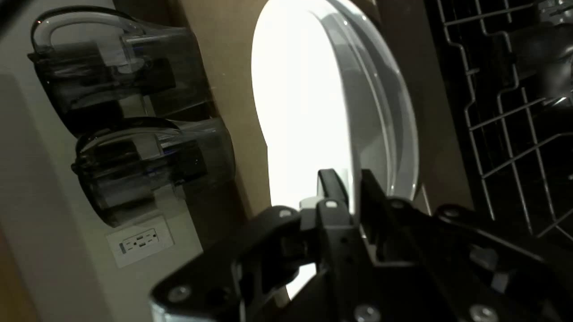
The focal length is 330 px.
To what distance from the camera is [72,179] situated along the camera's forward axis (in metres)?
0.664

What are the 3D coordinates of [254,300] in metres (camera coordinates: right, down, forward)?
(-0.011, 0.045, 0.105)

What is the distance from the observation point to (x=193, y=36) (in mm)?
619

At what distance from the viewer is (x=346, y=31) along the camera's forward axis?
0.169 m

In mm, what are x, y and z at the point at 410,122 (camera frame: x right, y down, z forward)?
(61, -20, 166)

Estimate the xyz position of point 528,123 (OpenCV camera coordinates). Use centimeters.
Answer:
(29.8, -4.7, 40.7)

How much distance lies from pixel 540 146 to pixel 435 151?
0.981ft

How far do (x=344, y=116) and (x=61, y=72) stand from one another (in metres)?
0.557

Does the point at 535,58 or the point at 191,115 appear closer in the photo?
the point at 535,58

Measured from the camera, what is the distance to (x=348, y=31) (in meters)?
0.168

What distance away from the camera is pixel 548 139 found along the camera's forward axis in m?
0.417

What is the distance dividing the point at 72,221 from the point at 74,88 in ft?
0.926

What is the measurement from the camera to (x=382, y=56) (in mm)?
165

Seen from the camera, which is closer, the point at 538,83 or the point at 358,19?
the point at 358,19

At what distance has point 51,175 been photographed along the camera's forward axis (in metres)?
0.652

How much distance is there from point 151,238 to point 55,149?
26.1cm

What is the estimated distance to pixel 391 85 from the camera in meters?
0.166

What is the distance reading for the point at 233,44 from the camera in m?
0.459

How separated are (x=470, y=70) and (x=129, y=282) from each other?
727 mm

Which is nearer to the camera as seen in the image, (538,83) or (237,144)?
(538,83)

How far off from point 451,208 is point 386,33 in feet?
0.400

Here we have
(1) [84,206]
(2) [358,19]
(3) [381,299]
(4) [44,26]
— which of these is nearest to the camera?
(3) [381,299]

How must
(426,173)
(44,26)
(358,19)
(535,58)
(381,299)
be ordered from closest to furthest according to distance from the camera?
(381,299)
(358,19)
(426,173)
(535,58)
(44,26)
